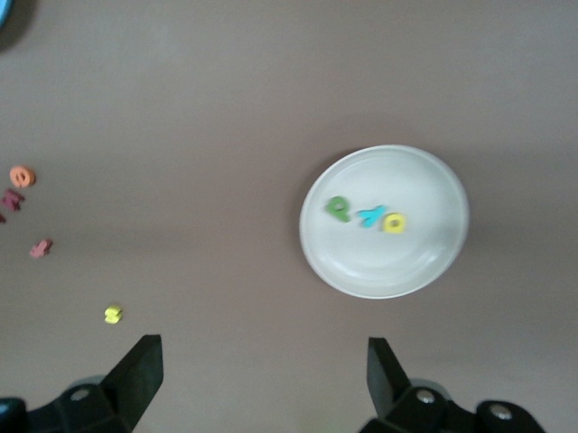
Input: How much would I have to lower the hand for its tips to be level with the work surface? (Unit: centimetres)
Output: 29 centimeters
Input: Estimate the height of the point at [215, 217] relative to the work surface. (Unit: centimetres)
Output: 0 centimeters
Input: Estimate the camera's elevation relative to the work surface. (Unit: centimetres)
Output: 42 centimeters
